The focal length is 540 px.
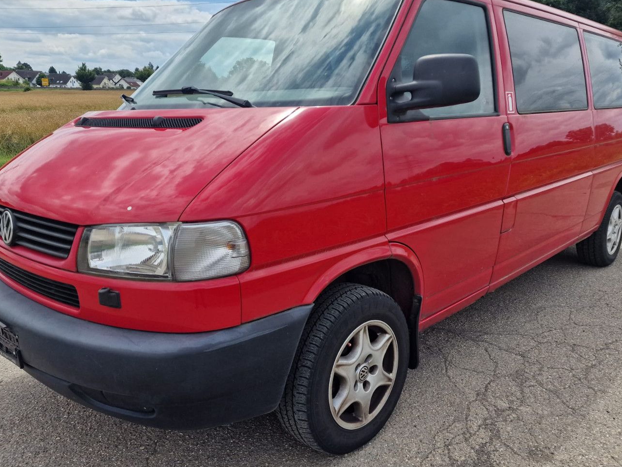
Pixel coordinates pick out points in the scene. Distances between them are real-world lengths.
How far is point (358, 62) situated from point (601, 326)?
2495 millimetres

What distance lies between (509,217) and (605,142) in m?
1.63

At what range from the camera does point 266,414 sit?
95.0 inches

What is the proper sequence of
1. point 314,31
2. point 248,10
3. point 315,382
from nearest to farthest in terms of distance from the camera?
point 315,382, point 314,31, point 248,10

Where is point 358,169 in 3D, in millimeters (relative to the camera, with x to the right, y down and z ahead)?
(178, -238, 2021)

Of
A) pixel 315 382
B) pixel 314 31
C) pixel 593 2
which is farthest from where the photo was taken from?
pixel 593 2

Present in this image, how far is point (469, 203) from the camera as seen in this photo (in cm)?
263

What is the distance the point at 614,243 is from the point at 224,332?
426 centimetres

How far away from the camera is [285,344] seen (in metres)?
1.85

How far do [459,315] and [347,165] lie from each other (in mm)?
2069

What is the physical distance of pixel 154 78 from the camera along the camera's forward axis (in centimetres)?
287

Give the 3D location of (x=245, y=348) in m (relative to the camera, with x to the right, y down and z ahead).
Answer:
(-0.21, 0.37, 1.74)

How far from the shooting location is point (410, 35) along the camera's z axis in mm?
2322

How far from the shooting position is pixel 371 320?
217 cm

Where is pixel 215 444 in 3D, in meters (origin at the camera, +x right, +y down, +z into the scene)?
(-0.41, 0.90, 2.29)

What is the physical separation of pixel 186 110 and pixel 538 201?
2124 millimetres

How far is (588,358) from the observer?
307cm

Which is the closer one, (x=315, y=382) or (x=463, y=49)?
(x=315, y=382)

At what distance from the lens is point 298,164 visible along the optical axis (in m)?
1.84

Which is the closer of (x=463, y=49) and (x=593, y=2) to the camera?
(x=463, y=49)

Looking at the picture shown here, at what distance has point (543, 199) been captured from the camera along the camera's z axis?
3281 millimetres

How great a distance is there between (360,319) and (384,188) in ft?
1.71
